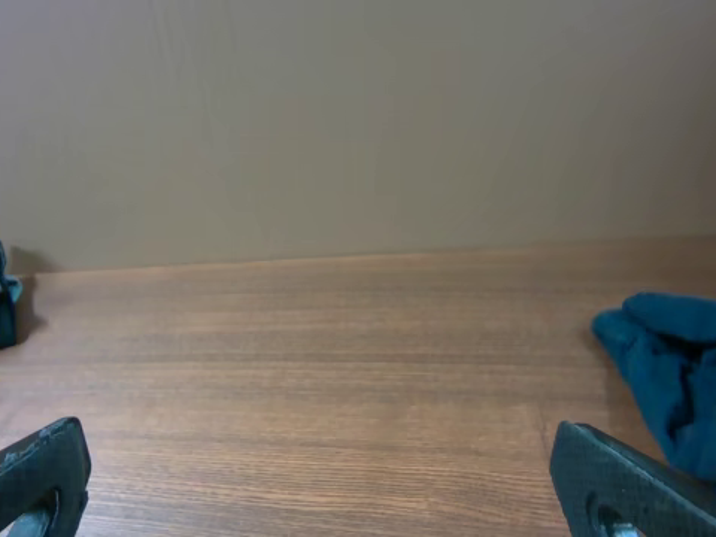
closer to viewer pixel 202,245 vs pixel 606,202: pixel 606,202
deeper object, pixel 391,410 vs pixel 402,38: pixel 402,38
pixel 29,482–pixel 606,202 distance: 612 mm
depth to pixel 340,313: 511 mm
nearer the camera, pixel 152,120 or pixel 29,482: pixel 29,482
